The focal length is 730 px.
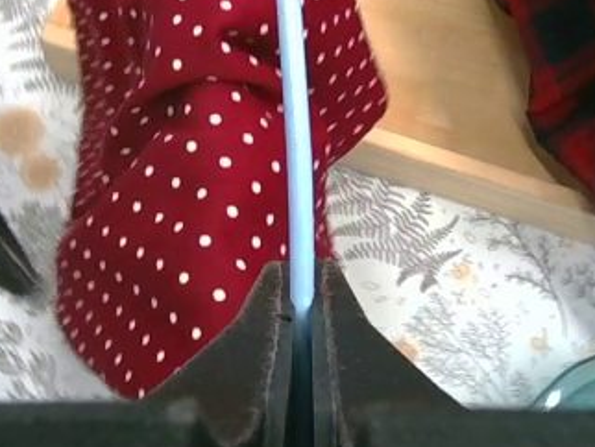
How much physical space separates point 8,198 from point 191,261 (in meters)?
0.369

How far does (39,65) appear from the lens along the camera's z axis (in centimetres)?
58.1

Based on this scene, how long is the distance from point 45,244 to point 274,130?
349 millimetres

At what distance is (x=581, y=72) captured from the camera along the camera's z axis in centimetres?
50.1

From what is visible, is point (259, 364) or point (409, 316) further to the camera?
point (409, 316)

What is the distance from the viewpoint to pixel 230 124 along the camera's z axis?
9.08 inches

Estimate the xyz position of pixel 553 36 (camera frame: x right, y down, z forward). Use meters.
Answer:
(0.185, -0.136, 0.515)

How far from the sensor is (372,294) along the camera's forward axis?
55.2 cm

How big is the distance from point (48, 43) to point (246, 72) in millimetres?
354

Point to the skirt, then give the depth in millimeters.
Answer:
[202, 102], 231 millimeters

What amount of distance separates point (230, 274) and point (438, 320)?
35.7 centimetres

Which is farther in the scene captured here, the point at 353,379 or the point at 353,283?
the point at 353,283

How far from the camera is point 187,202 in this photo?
22.6 centimetres

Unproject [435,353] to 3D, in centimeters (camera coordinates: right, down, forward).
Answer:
(10.2, 9.6, 54.3)

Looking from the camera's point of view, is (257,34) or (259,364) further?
(257,34)

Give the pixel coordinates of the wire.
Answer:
(300, 102)

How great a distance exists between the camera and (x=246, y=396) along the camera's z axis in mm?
82

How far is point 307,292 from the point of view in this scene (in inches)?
4.78

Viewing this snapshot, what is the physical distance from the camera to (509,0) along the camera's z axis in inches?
21.27
